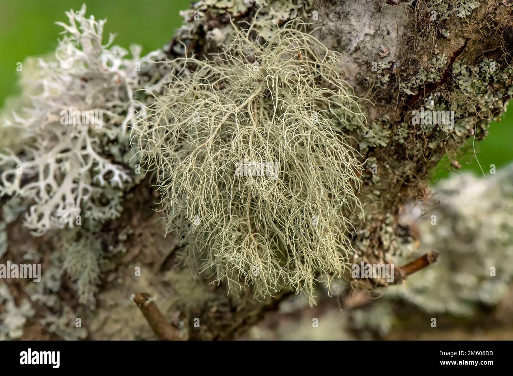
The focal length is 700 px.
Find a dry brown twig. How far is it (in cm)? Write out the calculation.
Pixel: (157, 319)
Edges: (135, 295), (176, 340)
Size in the image = √((176 - 135)² + (340 - 295)²) = 61 px
True size ≈ 1.6 cm
Distance from the camera = focal length · true size / size in the image = 700 · 1.6 / 61 = 18.4 cm
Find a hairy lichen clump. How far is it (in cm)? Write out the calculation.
Pixel: (257, 160)
Edges: (249, 30), (268, 291)
Size in the image = √((268 - 249)² + (291 - 30)²) = 262 px
True size ≈ 6.0 cm
Distance from the camera = focal length · true size / size in the image = 700 · 6.0 / 262 = 16.0 cm
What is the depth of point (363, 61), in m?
0.162
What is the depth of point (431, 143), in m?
0.165
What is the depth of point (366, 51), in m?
0.162
